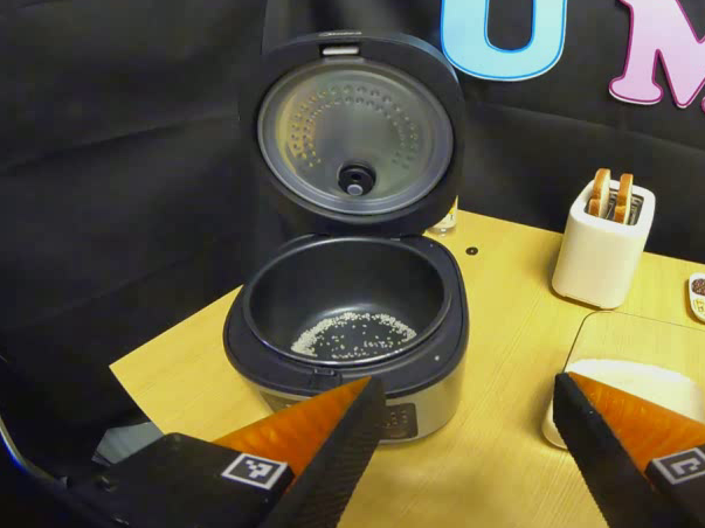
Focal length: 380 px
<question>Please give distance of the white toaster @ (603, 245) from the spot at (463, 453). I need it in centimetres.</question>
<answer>34.1 centimeters.</answer>
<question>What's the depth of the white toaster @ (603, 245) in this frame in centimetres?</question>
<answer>40.2 centimeters.</answer>
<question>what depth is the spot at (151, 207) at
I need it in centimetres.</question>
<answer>82.2 centimeters.</answer>
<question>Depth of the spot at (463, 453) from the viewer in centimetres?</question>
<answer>32.5 centimeters.</answer>
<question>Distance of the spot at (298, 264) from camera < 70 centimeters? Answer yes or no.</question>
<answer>Yes.</answer>
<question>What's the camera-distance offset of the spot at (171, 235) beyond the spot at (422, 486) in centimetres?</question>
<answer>59.1 centimeters.</answer>
